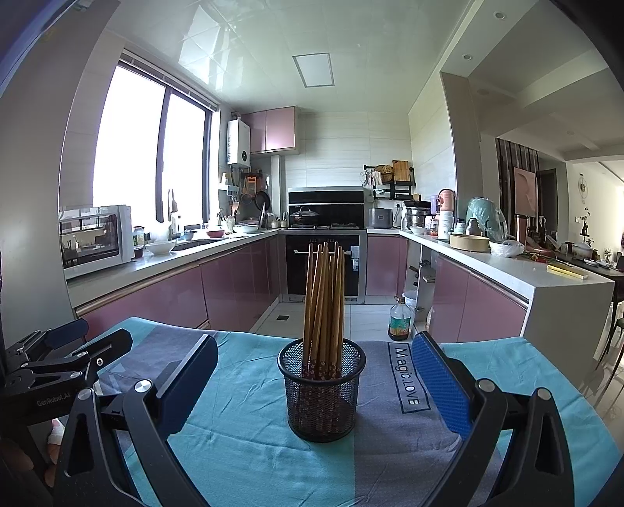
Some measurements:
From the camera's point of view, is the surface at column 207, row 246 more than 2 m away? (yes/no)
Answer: no
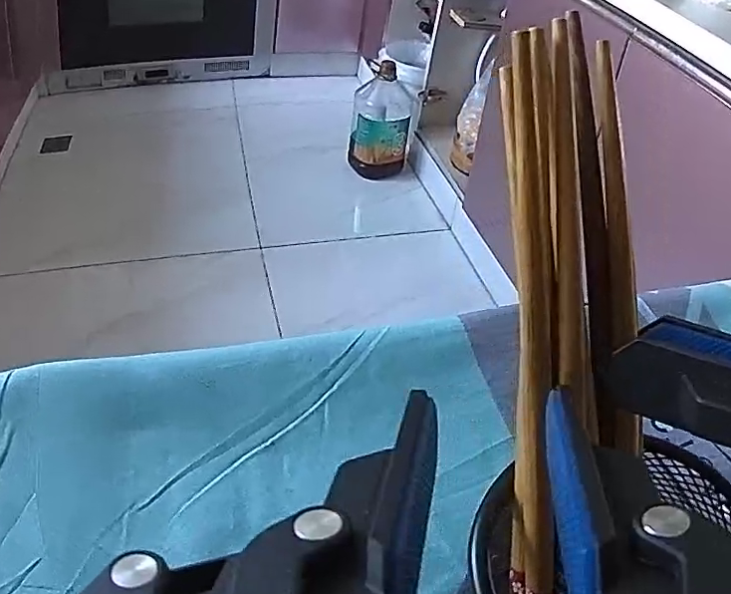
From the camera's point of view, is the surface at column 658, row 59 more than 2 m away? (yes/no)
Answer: no
